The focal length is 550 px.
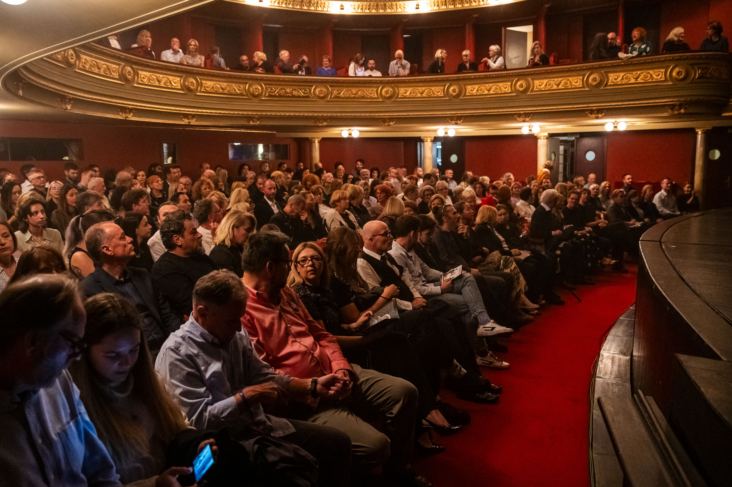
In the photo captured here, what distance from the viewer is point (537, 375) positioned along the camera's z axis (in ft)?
13.8

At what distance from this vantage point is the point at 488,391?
383cm

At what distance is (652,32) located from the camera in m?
13.6

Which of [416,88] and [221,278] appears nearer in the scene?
[221,278]

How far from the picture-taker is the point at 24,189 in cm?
665

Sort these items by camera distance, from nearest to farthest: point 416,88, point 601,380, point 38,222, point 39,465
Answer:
point 39,465
point 601,380
point 38,222
point 416,88

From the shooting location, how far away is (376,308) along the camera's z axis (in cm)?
330

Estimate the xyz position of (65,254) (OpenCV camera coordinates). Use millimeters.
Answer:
(-2014, 74, 3665)

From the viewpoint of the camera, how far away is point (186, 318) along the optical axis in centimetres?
317

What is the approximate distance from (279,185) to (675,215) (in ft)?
24.4

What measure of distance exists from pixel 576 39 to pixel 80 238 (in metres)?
14.1

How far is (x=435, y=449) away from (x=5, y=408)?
239cm

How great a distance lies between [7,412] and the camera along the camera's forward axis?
3.91 ft

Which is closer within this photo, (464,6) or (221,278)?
(221,278)

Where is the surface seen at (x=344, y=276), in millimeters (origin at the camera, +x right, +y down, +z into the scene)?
(-137, 210, 3429)

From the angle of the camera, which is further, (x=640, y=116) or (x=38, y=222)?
(x=640, y=116)

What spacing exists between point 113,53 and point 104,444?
931 centimetres

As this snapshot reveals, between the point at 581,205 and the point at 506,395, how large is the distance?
5352 mm

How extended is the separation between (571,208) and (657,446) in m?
7.33

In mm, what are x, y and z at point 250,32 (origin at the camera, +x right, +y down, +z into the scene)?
(-3050, -5576, 14527)

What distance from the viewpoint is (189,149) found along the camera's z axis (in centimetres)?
1337

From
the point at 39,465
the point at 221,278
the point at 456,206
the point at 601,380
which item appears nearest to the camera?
the point at 39,465

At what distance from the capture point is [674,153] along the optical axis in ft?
43.4
